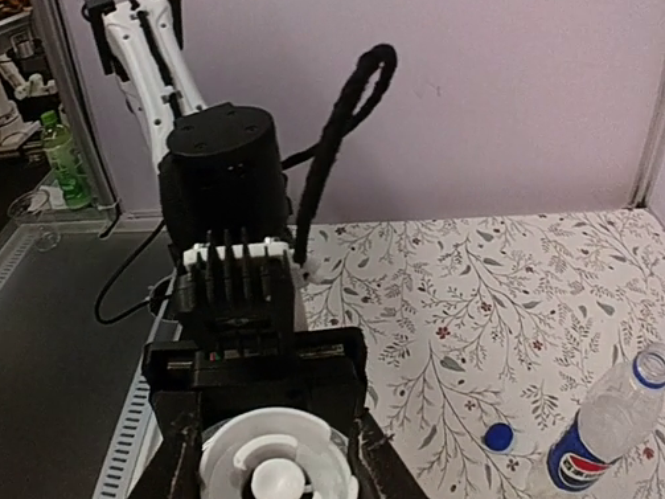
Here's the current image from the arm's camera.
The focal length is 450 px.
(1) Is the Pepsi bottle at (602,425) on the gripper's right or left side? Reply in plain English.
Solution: To grasp the Pepsi bottle at (602,425), the jaws have to slide right.
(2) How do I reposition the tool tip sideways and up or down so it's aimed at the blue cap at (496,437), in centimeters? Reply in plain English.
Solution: Aiming the tool tip at the blue cap at (496,437) without moving forward requires 23.8 cm to the right and 30.5 cm down.
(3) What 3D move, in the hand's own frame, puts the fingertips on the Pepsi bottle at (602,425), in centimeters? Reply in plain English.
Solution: Measured from the fingertips in the end effector's frame, the Pepsi bottle at (602,425) lies 23.6 cm to the right, 15.8 cm down and 8.0 cm forward.
